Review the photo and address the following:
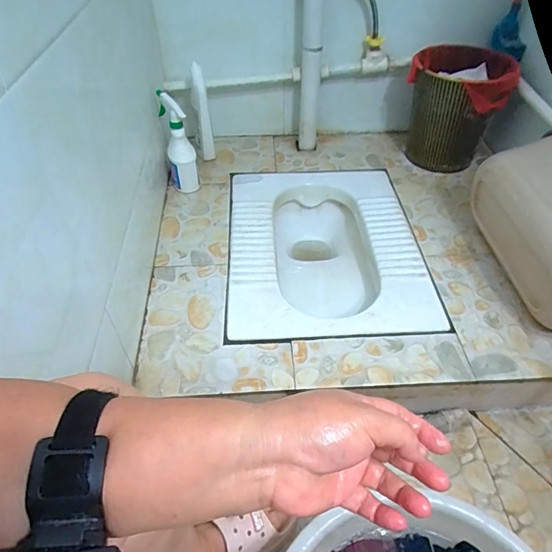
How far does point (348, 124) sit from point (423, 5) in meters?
0.338

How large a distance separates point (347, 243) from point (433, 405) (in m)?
0.494

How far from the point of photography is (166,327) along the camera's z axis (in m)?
0.765

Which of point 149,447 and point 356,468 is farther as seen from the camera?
point 356,468

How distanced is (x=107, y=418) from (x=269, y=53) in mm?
1198

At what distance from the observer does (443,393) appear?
720 mm

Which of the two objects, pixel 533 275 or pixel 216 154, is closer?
pixel 533 275

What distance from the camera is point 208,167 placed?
3.694 feet

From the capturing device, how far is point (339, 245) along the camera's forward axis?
113.8 cm

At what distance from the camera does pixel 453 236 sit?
94.9 cm

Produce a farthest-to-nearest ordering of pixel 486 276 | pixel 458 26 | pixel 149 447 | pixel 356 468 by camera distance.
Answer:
pixel 458 26 > pixel 486 276 > pixel 356 468 > pixel 149 447

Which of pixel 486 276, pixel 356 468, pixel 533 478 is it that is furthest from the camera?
pixel 486 276

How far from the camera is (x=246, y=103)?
1161 mm

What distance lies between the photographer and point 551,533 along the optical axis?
2.106ft

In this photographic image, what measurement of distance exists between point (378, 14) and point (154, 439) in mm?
1127

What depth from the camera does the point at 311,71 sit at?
3.464ft

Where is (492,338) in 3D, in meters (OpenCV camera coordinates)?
(0.387, 0.112, 0.751)

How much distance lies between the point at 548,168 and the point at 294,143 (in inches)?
26.39

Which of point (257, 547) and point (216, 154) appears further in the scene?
point (216, 154)

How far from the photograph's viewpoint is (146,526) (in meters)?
0.222

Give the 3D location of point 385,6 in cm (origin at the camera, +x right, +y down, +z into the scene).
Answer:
(26.5, -65.3, 101.4)

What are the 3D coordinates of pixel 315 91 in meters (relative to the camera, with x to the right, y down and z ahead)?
(0.104, -0.489, 1.112)

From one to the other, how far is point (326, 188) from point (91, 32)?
649 mm
